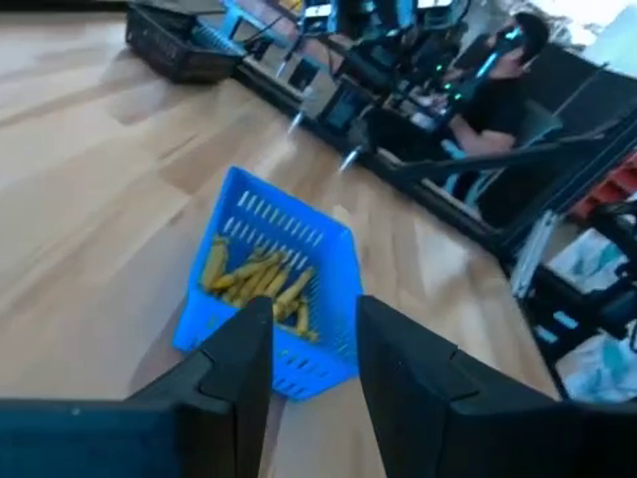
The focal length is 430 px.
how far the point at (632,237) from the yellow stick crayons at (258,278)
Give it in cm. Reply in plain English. Measured point to point, the point at (632,237) and the yellow stick crayons at (258,278) are 82.0 cm apart.
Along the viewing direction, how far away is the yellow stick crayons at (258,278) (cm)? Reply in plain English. From the viewpoint of this photo, the yellow stick crayons at (258,278) is 32.1 cm away.
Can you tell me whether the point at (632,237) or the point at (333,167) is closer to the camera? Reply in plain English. Of the point at (632,237) and the point at (333,167), the camera is closer to the point at (333,167).
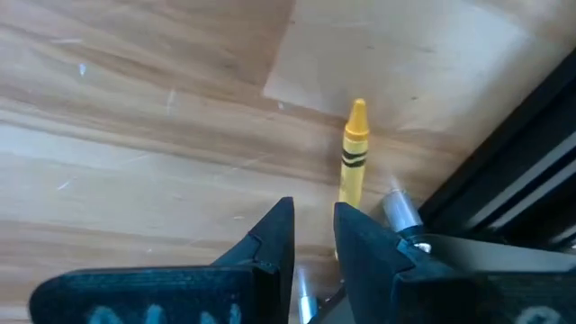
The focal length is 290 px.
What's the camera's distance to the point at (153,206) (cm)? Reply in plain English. The distance between the lens and the point at (153,206) is 12.1 cm.
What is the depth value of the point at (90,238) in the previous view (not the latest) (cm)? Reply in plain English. The distance from the camera to the point at (90,238) in the previous view (not the latest) is 26.8 cm.
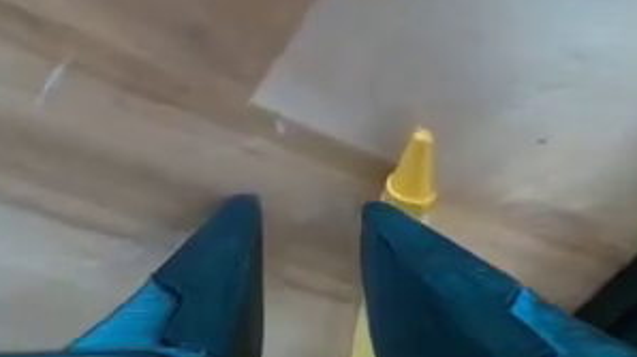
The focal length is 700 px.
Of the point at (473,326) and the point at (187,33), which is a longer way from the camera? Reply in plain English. Depth comparison of the point at (473,326) and the point at (187,33): the farther is the point at (187,33).
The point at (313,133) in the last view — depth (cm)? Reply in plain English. Seen from the camera, the point at (313,133) in the last view lies at a depth of 10.9 cm.
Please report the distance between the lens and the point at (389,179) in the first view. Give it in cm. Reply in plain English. From the lens, the point at (389,179) in the first view is about 74.0 cm away.
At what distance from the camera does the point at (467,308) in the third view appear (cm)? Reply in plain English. From where the picture was taken, the point at (467,308) in the third view is about 7.3 cm away.
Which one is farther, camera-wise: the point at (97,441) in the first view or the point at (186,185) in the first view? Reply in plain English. Of the two, the point at (97,441) in the first view and the point at (186,185) in the first view, the farther is the point at (186,185) in the first view.
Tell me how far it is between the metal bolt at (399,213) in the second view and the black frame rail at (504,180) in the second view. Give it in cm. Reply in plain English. The straight-line distance between the metal bolt at (399,213) in the second view and the black frame rail at (504,180) in the second view is 4.2 cm.
